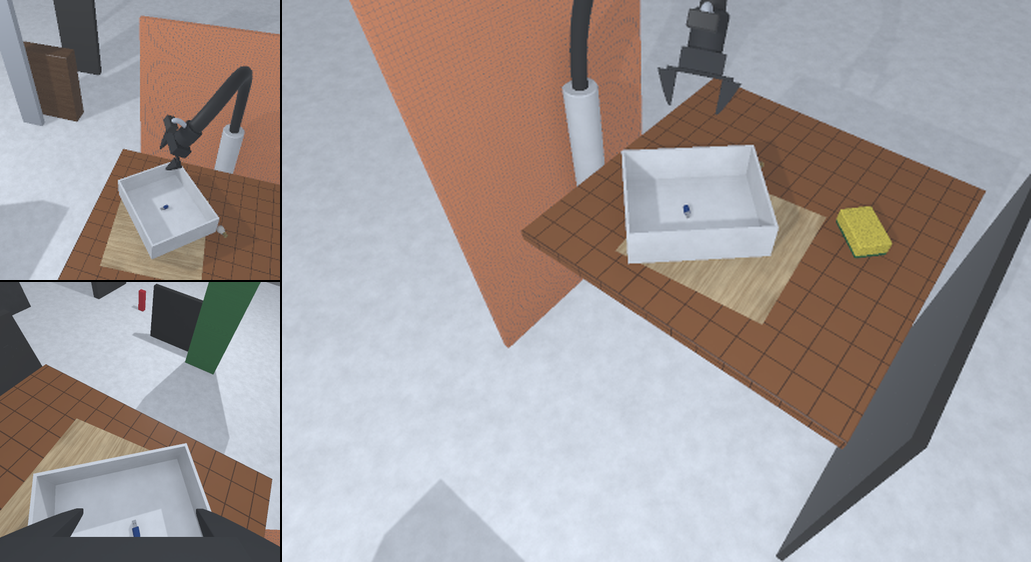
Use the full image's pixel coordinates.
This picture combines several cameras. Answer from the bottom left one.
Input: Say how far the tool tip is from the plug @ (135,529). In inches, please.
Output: 9.7 inches
